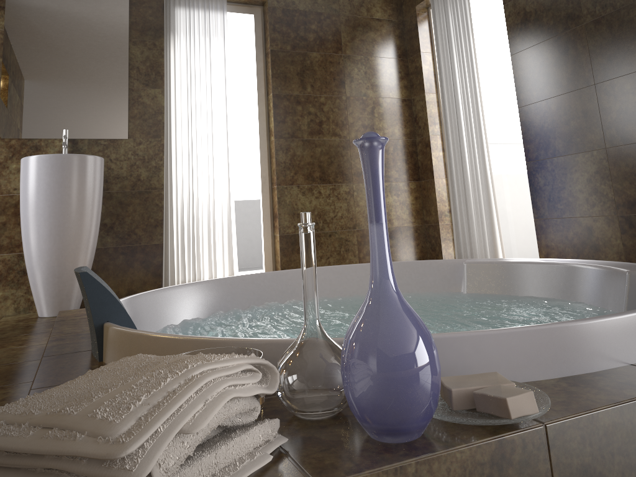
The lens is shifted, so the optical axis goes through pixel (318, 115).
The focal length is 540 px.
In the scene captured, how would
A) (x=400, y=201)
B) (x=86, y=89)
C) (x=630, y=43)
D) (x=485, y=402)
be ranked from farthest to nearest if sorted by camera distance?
(x=400, y=201) → (x=86, y=89) → (x=630, y=43) → (x=485, y=402)

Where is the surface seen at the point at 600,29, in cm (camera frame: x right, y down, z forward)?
(155, -47, 294)

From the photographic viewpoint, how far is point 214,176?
3.83 m

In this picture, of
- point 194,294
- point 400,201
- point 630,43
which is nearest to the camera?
point 194,294

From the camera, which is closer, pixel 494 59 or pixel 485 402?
pixel 485 402

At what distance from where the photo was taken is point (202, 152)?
3.84m

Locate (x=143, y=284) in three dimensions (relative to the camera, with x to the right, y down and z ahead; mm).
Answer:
(-1142, 1105, 3507)

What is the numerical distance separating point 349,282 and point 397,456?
192 cm

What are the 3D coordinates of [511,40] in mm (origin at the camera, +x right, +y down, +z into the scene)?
(1285, -494, 3565)

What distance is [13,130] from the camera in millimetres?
3394

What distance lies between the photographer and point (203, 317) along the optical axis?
6.91 feet

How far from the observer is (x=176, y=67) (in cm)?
389

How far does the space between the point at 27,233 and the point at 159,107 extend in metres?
1.17

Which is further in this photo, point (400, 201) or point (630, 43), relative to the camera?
point (400, 201)

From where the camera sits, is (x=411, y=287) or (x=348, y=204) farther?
(x=348, y=204)

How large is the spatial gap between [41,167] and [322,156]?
1.98 metres

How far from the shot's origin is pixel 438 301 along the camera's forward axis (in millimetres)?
2142

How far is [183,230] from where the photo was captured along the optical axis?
3622 mm

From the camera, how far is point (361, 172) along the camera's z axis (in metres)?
4.30

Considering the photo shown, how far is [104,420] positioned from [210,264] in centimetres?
326

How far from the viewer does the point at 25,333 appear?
2.49 m

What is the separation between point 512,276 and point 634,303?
0.62 metres

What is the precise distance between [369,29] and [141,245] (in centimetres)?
252
